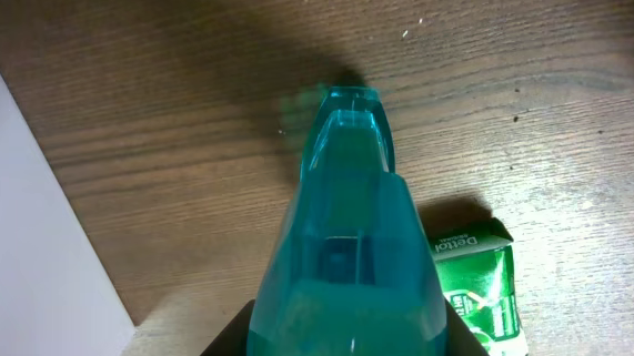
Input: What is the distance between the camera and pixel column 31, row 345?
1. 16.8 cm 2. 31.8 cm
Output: 1
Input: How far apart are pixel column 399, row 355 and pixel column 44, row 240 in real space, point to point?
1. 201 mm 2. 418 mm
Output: 1
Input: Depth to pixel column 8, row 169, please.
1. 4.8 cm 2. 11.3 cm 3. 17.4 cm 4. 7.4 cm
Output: 3
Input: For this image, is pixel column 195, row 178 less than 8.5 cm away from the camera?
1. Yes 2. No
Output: 2
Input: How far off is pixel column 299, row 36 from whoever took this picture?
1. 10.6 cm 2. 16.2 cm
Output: 2
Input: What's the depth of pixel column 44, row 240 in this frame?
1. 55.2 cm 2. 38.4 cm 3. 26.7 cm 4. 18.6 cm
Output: 4
